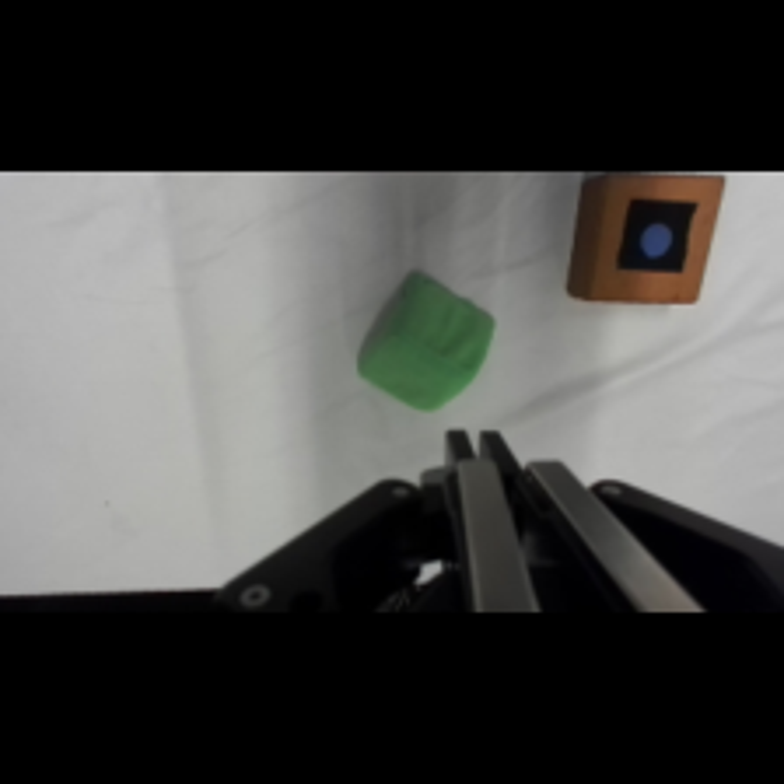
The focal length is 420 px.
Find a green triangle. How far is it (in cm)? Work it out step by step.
Position in the image: (428, 341)
Edges: (395, 398), (456, 296)
Apparent size = sqrt((456 - 395)^2 + (398 - 296)^2) = 119 px
Physical size ≈ 9.8 cm
Depth = focal length * physical size / apparent size = 420 * 9.8 / 119 = 34.6 cm
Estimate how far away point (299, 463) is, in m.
0.398
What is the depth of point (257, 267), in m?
0.346
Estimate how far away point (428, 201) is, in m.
0.336
